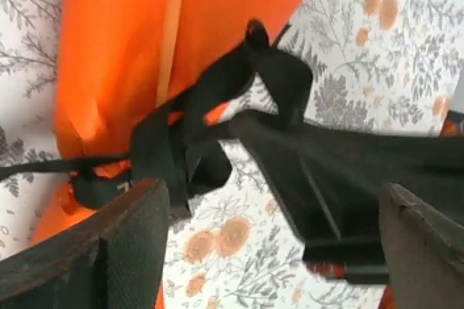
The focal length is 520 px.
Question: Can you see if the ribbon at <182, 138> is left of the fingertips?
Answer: Yes

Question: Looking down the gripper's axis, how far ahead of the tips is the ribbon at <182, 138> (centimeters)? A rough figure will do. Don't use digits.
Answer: Ten centimetres

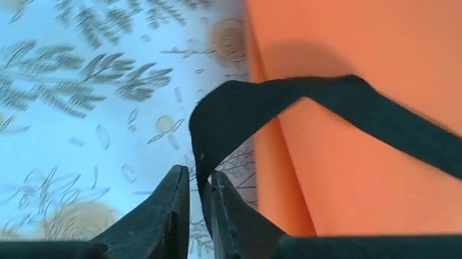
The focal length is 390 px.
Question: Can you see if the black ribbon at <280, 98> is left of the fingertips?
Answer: No

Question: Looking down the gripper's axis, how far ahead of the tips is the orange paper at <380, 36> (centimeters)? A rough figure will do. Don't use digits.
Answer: Eleven centimetres

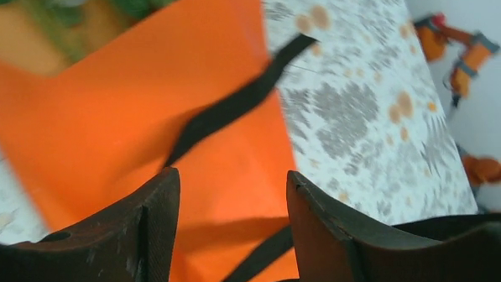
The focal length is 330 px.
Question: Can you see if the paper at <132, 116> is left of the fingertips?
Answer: Yes

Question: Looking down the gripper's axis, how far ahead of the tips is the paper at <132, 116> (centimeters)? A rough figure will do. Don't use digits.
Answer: Nine centimetres

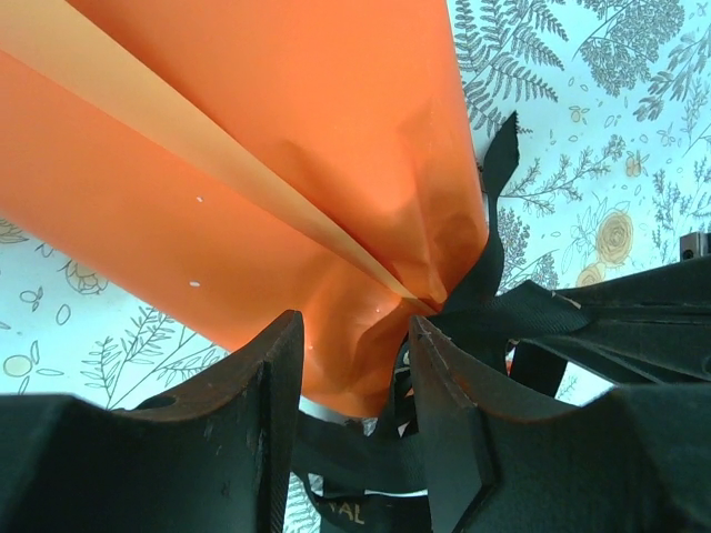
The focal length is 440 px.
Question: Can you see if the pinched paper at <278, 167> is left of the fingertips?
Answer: Yes

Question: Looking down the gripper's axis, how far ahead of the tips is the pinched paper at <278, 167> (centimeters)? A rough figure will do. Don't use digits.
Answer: Five centimetres

